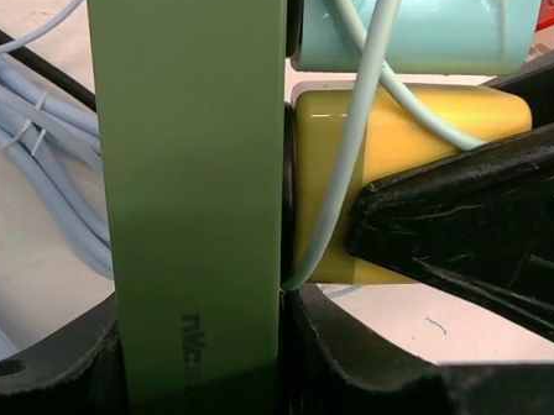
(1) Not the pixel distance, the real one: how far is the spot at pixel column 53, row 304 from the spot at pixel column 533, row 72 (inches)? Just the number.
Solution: 7.9
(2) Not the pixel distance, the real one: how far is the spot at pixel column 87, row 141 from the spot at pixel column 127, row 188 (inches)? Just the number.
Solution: 5.8
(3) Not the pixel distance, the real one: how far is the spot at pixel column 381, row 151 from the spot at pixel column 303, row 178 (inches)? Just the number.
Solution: 0.6
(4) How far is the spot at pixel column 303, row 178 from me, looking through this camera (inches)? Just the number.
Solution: 3.4
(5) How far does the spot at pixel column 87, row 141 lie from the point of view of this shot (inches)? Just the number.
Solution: 7.9
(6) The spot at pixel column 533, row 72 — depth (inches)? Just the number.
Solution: 4.5
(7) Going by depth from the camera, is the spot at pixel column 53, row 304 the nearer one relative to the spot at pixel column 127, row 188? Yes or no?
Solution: no
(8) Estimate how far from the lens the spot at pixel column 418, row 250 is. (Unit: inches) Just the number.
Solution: 3.4
